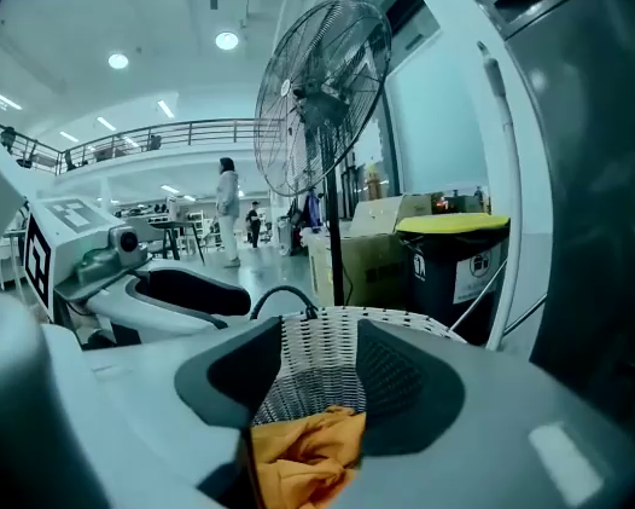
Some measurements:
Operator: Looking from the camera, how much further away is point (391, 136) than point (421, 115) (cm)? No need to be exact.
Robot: 30 cm
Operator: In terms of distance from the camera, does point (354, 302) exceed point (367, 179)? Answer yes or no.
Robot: no
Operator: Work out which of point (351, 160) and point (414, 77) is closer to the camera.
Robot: point (414, 77)
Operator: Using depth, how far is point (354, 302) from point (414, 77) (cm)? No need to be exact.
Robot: 179 cm
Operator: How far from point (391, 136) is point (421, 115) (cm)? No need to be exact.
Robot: 34 cm
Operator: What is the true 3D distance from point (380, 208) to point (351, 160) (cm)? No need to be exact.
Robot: 132 cm
